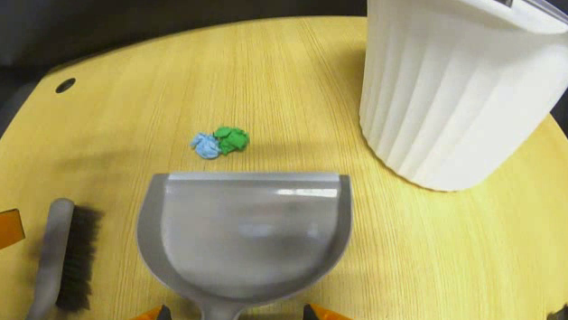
Give the pixel coordinates of the dustpan. -> [246, 226]
Report the depth value at point [340, 293]. Use millimetres. -> 177 mm
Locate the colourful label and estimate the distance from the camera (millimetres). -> colourful label not visible
What is the distance between the camera and point [250, 151] in millimetres? -> 254 mm
